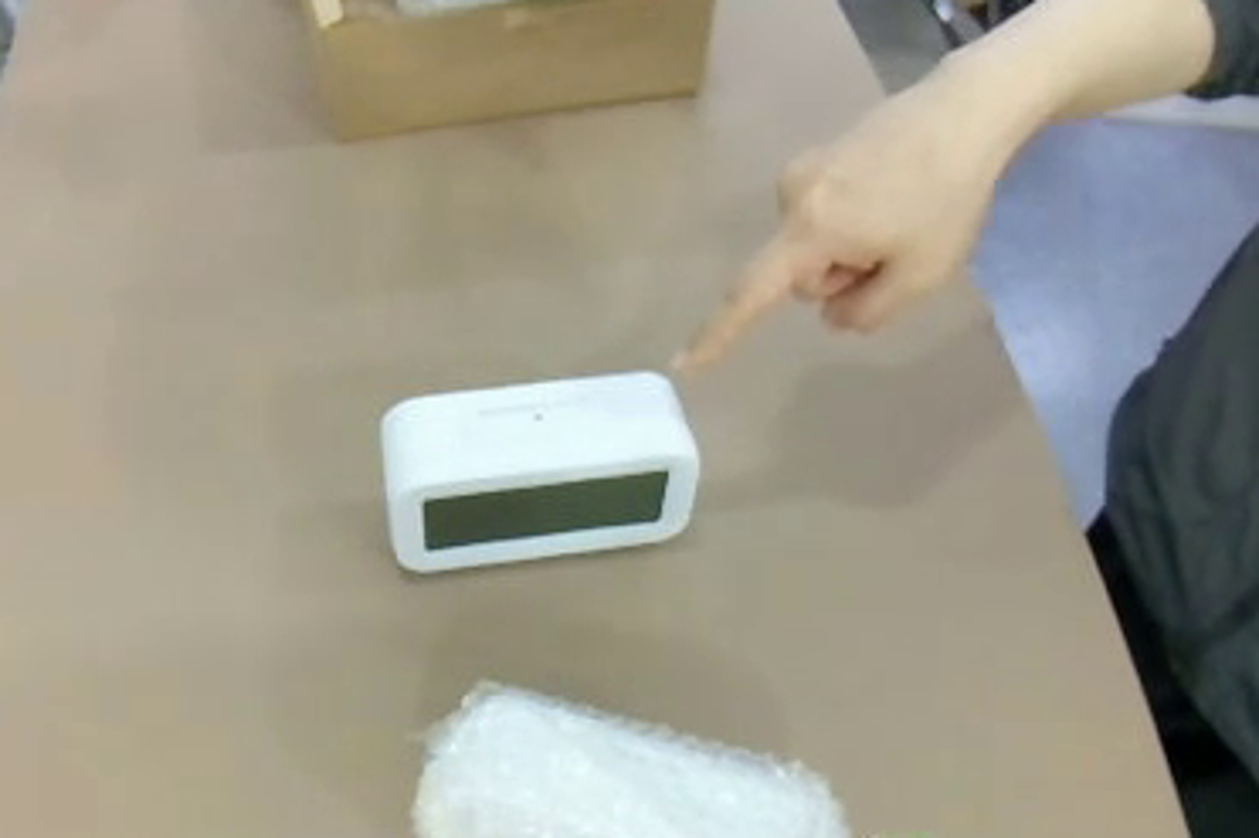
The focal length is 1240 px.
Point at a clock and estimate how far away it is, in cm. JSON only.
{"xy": [548, 469], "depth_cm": 51.7}
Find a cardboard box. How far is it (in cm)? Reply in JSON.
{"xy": [629, 39], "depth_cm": 71.3}
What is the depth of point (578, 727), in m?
0.445
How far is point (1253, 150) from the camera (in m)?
2.226
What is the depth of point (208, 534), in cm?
57.9
